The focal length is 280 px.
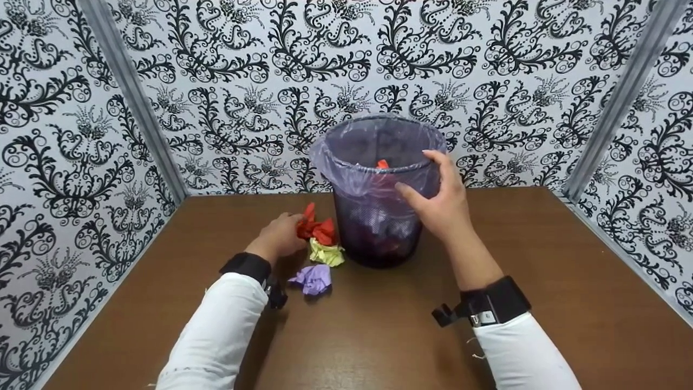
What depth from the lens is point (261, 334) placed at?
51.6 centimetres

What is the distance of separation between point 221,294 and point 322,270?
0.712 ft

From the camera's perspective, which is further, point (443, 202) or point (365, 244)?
point (365, 244)

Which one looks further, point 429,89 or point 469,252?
point 429,89

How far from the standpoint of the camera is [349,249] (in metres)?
0.66

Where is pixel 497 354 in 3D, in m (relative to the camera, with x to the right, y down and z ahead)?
(0.203, 0.215, 0.377)

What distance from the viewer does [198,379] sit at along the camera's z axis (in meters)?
0.32

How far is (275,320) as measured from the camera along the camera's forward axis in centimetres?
53.3

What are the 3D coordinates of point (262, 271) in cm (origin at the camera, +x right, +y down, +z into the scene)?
(-14.0, 13.4, 48.0)

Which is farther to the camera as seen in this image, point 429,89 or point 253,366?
point 429,89

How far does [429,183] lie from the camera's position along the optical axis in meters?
0.47

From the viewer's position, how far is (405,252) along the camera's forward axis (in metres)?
0.63

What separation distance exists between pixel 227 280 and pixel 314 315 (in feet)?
0.62

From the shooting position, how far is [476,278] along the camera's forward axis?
0.40 metres

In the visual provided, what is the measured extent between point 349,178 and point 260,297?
0.24 m

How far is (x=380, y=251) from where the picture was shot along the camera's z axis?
0.61 m

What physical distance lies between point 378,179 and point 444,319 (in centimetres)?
22.8

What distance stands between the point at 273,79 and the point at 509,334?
67.1cm

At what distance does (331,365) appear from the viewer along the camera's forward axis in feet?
1.53

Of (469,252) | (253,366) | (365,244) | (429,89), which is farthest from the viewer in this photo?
(429,89)

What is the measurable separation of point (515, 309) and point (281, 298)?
0.37 m

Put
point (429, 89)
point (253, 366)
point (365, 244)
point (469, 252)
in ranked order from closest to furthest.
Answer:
point (469, 252) → point (253, 366) → point (365, 244) → point (429, 89)

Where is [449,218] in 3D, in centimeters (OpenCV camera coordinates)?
(15.8, 4.0, 42.7)
